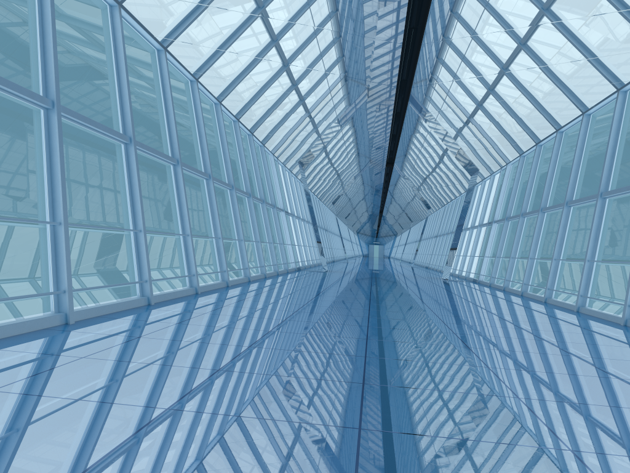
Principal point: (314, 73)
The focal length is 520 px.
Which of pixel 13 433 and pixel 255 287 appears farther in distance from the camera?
pixel 255 287

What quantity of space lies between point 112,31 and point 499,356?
696cm

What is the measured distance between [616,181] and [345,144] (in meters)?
21.4

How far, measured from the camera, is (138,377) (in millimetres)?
3316

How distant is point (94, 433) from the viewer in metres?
2.34

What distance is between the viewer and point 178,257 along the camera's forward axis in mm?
26076

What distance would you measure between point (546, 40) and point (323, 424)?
21.1ft

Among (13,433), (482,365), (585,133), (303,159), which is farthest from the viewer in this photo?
(303,159)

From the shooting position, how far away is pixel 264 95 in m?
12.1

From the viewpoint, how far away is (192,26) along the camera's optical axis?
28.5ft

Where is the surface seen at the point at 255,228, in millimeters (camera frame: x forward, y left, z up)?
(15012, 1729, -4439)

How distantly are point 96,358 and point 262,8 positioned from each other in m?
4.63

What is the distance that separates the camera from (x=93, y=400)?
2.80 meters

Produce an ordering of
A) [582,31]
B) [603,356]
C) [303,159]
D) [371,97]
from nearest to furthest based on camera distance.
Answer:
[603,356] → [582,31] → [371,97] → [303,159]

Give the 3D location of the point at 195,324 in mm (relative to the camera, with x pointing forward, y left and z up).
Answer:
(5597, 1286, -2686)

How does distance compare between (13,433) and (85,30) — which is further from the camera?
(85,30)

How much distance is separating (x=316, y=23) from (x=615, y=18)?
412 centimetres

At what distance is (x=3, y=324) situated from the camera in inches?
171

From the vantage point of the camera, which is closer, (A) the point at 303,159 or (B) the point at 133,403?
(B) the point at 133,403

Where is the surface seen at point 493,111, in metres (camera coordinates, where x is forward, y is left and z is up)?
(11.49, -3.93, -0.82)

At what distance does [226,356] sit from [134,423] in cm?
169

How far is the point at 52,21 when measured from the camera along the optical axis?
6.27 metres

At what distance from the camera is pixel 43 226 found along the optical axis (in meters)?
34.3
